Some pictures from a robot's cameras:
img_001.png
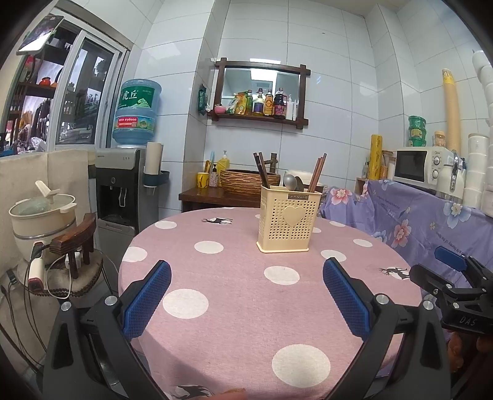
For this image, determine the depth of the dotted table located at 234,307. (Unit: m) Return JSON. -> {"answer_m": 0.253}
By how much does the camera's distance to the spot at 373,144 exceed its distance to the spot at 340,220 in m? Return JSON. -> {"answer_m": 0.192}
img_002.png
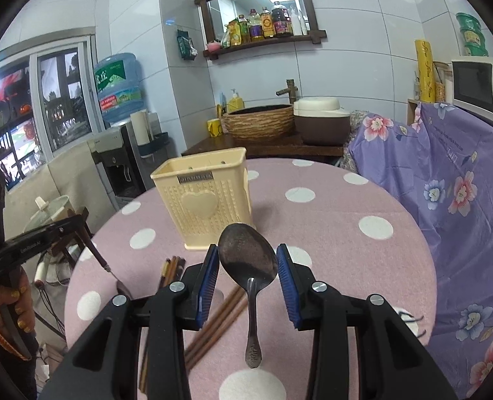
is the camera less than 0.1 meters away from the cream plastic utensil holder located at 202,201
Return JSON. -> {"answer": false}
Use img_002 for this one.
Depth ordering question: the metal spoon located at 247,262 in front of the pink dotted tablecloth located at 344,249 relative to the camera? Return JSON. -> {"answer": true}
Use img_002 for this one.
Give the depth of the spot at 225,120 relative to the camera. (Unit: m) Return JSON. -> {"answer_m": 0.906}
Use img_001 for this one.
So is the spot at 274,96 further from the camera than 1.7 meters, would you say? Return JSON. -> {"answer": false}
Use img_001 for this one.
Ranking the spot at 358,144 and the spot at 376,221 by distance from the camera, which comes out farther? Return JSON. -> {"answer": "spot at 358,144"}
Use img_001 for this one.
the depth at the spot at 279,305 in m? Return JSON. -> {"answer_m": 0.267}
